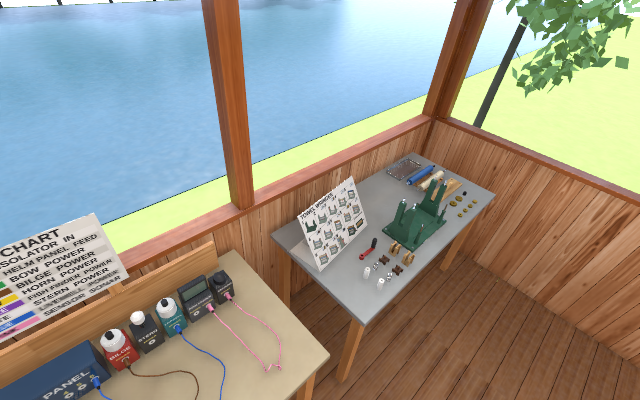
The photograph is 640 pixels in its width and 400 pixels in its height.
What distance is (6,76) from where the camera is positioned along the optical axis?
12.124 m

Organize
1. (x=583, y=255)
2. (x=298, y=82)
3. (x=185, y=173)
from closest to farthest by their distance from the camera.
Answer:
(x=583, y=255), (x=185, y=173), (x=298, y=82)

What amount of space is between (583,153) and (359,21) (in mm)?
20767

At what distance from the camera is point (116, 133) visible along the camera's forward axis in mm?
9583

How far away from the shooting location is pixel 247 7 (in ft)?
87.122

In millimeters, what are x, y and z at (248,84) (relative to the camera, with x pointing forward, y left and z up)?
(13433, 3136, 5067)

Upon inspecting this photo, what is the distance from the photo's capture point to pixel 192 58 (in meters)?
15.444

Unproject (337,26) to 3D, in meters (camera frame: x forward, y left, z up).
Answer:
(23.621, -1.350, 13.383)

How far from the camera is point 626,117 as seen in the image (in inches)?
552.33

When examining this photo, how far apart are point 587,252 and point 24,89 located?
16.430 meters

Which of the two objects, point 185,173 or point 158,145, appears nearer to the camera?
point 185,173

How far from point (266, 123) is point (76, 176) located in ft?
18.653

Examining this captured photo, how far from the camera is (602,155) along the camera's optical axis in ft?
36.243

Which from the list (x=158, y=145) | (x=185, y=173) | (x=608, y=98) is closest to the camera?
(x=185, y=173)

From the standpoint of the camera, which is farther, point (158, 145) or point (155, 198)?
point (158, 145)

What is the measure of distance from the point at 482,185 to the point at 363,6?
3574.2cm

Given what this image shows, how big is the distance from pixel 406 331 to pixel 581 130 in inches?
592.23

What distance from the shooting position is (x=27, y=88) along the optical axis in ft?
37.629

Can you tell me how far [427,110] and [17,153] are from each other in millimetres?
11011

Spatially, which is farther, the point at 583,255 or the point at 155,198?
the point at 155,198

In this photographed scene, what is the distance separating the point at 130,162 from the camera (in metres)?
8.508

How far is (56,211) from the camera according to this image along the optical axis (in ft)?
22.689

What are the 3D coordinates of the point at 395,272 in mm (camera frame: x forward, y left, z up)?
(1451, -358, -344)
